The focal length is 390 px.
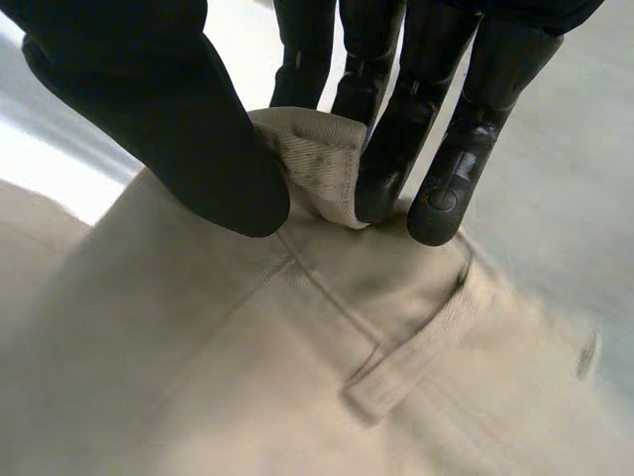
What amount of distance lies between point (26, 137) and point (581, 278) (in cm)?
83.9

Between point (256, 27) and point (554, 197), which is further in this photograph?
point (256, 27)

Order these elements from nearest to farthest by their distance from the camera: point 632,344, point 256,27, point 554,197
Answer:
point 632,344 → point 554,197 → point 256,27

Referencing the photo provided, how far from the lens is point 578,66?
62.9 cm

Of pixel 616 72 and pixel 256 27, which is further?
pixel 256 27

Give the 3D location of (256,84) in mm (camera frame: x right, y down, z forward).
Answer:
(-111, -291, 755)

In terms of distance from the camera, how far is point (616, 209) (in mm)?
525

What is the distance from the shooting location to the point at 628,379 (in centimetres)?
45.4

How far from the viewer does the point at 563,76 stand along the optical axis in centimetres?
63.8

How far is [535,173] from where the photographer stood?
60.5cm

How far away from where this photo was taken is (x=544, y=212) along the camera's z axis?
576mm

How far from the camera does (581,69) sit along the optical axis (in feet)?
2.049

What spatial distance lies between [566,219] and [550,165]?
0.311 feet

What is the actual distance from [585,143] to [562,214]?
0.392 feet

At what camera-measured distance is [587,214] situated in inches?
21.39

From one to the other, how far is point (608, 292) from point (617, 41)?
406mm

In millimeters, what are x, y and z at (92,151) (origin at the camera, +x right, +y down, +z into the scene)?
(-337, -127, 591)

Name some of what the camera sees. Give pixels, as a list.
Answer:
- shorts [298, 347]
